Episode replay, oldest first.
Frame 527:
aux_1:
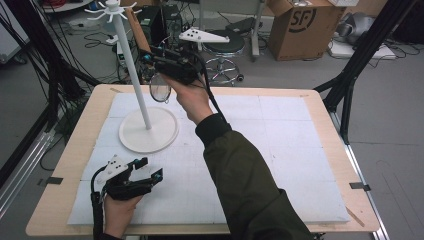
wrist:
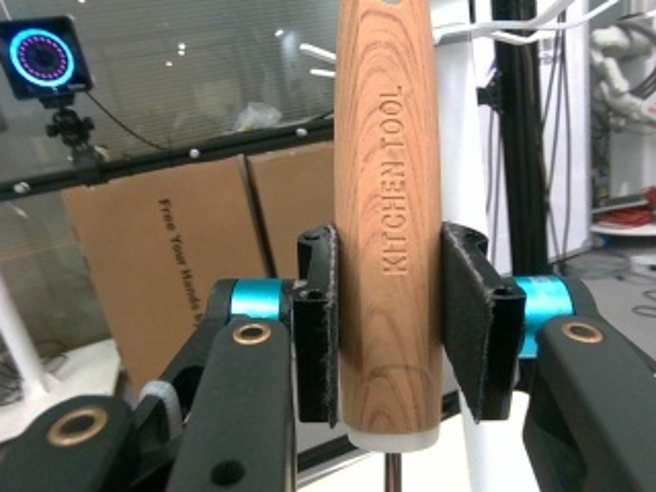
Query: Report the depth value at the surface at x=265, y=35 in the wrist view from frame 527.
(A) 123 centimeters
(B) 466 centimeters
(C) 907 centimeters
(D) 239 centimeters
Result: D
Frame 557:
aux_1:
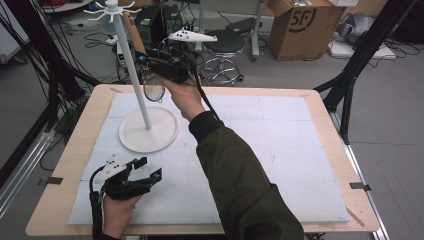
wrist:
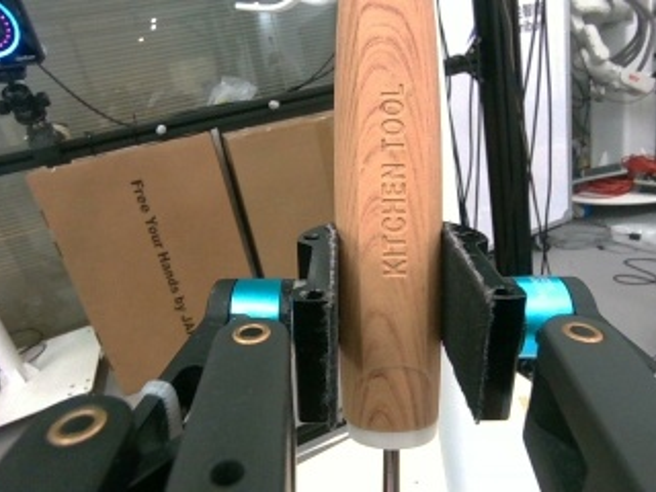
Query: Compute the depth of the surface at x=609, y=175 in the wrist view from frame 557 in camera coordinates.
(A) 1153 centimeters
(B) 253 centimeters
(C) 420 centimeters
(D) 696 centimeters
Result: B
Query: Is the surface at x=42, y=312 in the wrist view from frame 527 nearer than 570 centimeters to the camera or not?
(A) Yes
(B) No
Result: A
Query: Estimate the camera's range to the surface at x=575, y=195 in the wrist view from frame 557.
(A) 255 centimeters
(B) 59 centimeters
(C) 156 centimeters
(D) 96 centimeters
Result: A
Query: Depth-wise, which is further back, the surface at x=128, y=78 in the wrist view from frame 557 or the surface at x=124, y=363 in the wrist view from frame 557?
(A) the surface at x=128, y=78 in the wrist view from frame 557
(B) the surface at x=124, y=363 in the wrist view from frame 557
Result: A
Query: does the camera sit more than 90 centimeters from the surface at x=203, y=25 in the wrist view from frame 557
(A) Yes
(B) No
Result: A
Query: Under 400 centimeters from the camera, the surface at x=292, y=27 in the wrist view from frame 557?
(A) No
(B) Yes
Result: B
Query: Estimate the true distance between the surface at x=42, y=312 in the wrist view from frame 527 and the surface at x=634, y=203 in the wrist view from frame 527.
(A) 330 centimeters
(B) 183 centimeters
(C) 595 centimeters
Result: A
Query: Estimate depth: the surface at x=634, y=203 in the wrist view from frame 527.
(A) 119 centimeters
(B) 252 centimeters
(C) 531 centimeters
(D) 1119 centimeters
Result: B
